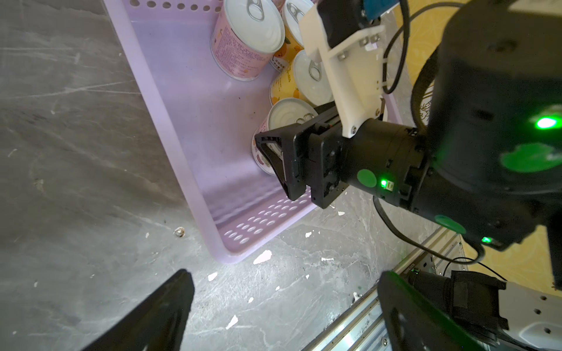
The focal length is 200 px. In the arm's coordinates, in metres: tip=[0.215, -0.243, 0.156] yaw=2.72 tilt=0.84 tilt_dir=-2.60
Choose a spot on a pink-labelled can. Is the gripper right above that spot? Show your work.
Pink-labelled can: at (287, 113)
Spot straight below the gripper: (234, 255)
Offset right in the picture: about 0.067 m
Offset up in the picture: about 0.137 m
Picture right, in the arm's axes = (cos(yaw), sin(yaw)) = (cos(2.72), sin(2.72)) = (-0.912, 0.409)
Picture up, in the arm's axes = (-sin(yaw), cos(yaw)) = (-0.409, -0.912)
Move = offset right * picture right + offset up * picture up = 0.067 * (-0.912, 0.409) + 0.137 * (-0.409, -0.912) = (-0.117, -0.098) m
Goal = tip + move = (0.215, -0.243) + (-0.117, -0.098) = (0.098, -0.341) m
Length of the move = sqrt((-0.117)^2 + (-0.098)^2) = 0.153 m
Lined up (within 0.02 m)? 0.153 >= 0.02, so no
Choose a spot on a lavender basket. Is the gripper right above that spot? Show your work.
Lavender basket: at (165, 128)
Spot straight below the gripper: (234, 255)
Offset right in the picture: about -0.053 m
Offset up in the picture: about 0.087 m
Picture right, in the arm's axes = (cos(yaw), sin(yaw)) = (cos(2.72), sin(2.72)) = (-0.912, 0.409)
Picture up, in the arm's axes = (-sin(yaw), cos(yaw)) = (-0.409, -0.912)
Move = offset right * picture right + offset up * picture up = -0.053 * (-0.912, 0.409) + 0.087 * (-0.409, -0.912) = (0.013, -0.101) m
Goal = tip + move = (0.215, -0.243) + (0.013, -0.101) = (0.228, -0.344) m
Length of the move = sqrt(0.013^2 + (-0.101)^2) = 0.102 m
Lined up (within 0.02 m)? 0.102 >= 0.02, so no
